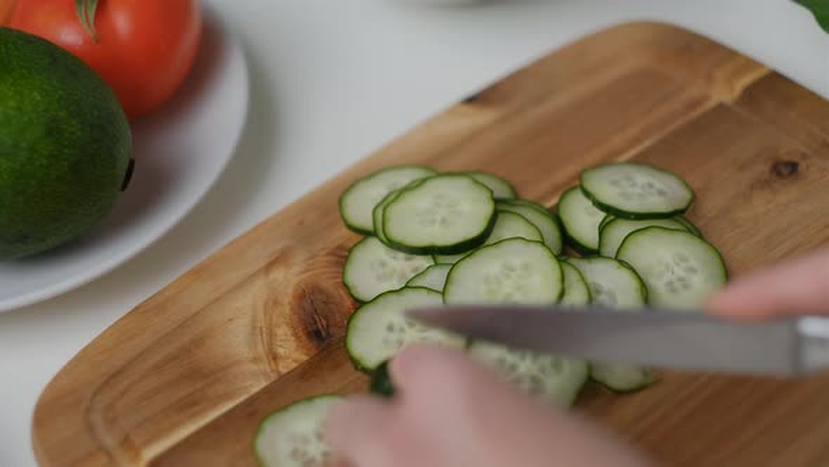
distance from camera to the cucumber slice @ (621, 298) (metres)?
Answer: 0.535 metres
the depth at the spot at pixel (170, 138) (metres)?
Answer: 0.633 metres
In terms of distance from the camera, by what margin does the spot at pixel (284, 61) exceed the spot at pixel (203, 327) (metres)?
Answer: 0.149 metres
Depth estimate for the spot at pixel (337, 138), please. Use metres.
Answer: 0.665 metres
